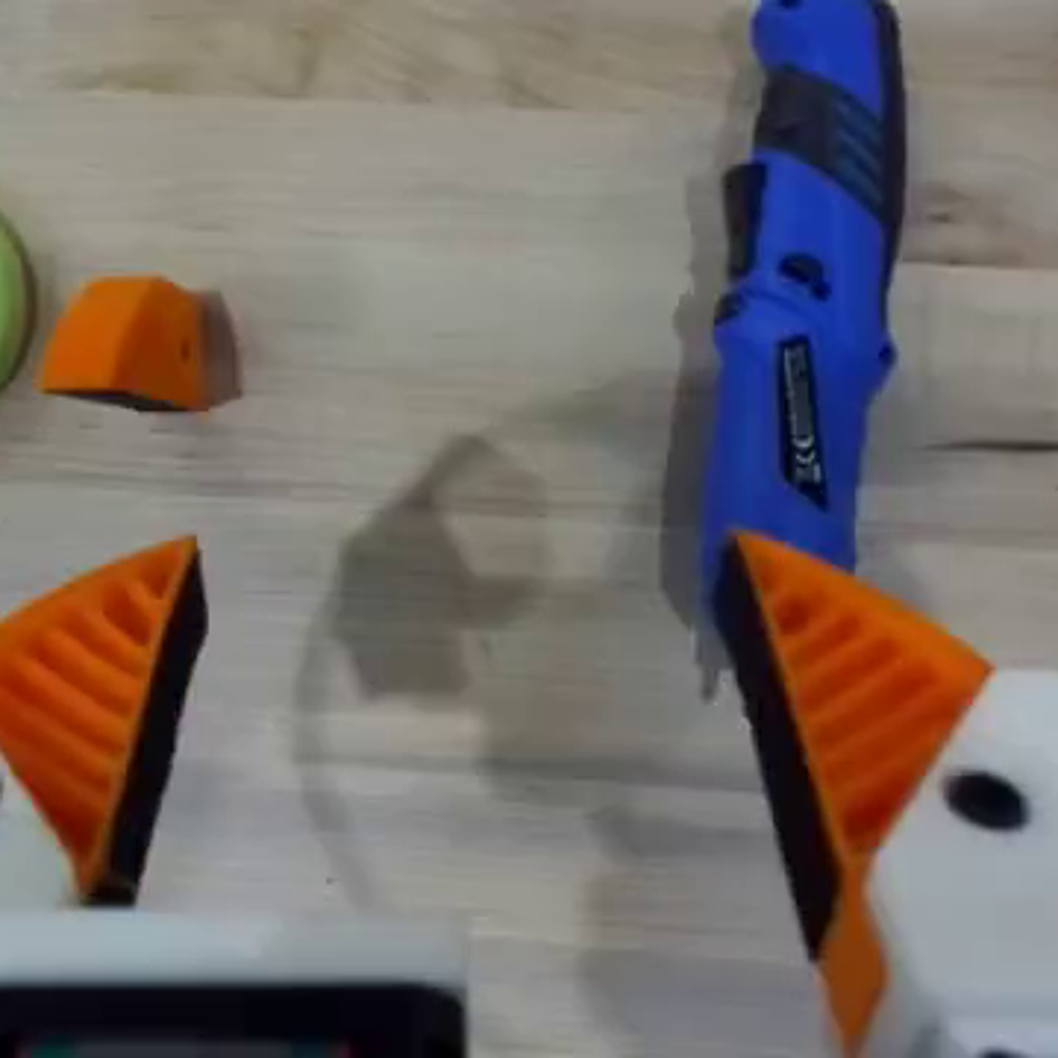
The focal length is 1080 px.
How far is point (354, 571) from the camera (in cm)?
37.1
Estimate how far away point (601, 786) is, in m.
0.368
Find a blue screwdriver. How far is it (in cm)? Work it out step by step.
Pixel: (806, 327)
Opposite edges: (717, 310), (890, 323)
Span in pixels = sqrt((890 - 717)^2 + (323 - 310)^2) = 173 px
Real span: about 5.1 cm
Distance from the camera = focal length * real span / span in pixels = 1080 * 5.1 / 173 = 31.8 cm
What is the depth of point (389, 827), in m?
0.373
